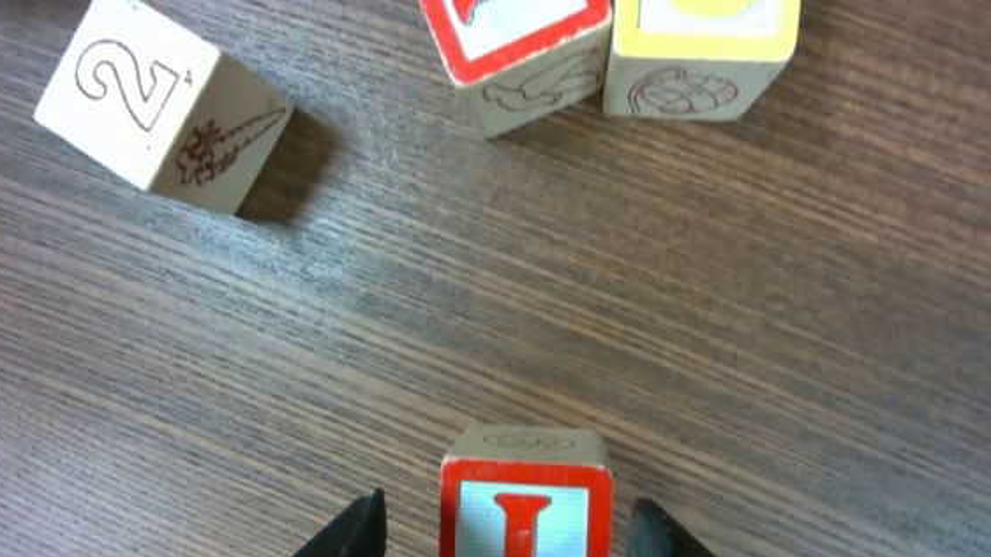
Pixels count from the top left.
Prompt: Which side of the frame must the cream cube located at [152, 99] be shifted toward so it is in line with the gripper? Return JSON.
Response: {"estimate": "right"}

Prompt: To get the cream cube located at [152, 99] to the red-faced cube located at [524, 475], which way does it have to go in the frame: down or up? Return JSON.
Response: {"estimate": "down"}

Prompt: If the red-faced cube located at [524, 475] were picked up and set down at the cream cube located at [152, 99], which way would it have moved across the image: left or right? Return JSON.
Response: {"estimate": "left"}

